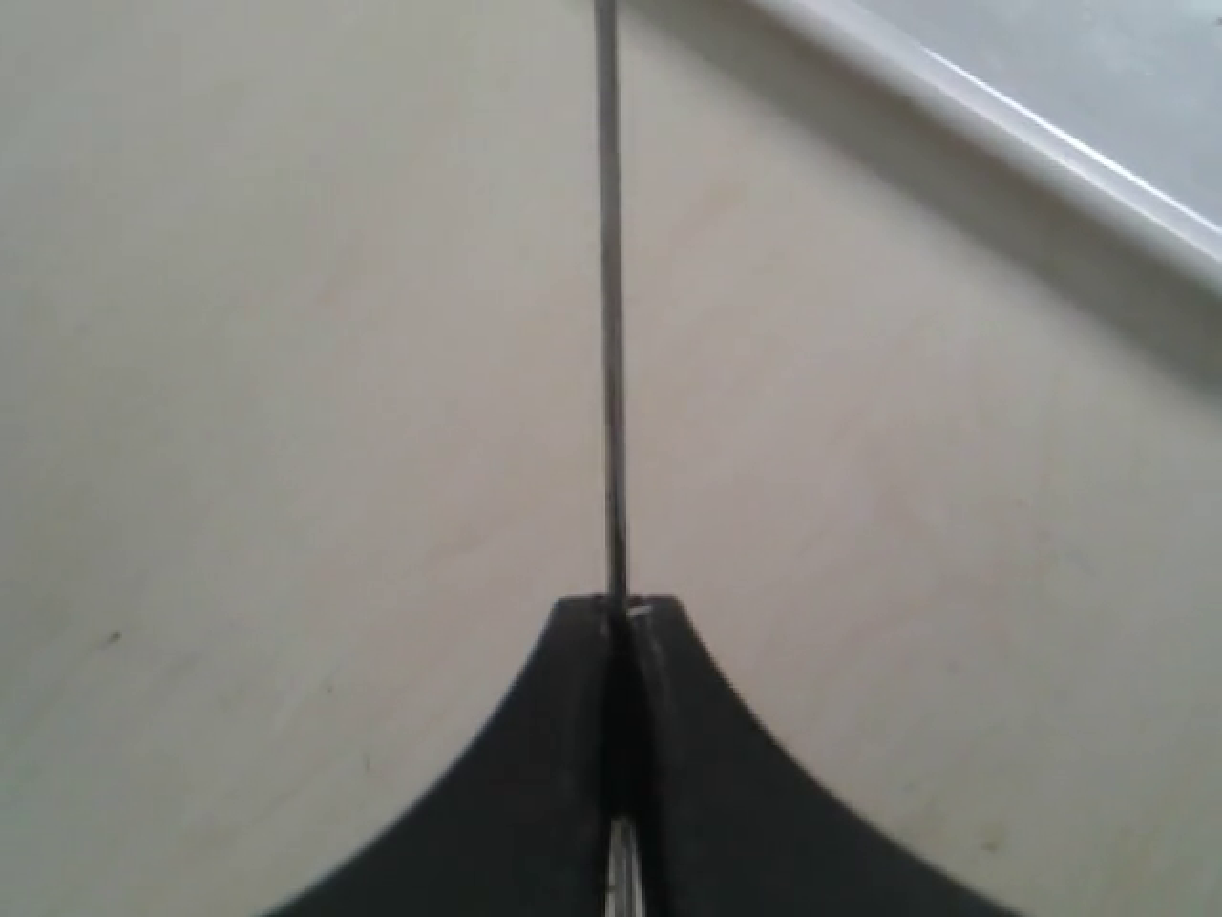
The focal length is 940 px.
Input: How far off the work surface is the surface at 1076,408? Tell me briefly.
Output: It's 0 mm up.
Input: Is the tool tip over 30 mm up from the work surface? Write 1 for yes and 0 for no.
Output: 1
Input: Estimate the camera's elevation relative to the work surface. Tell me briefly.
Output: The camera is at 194 mm.
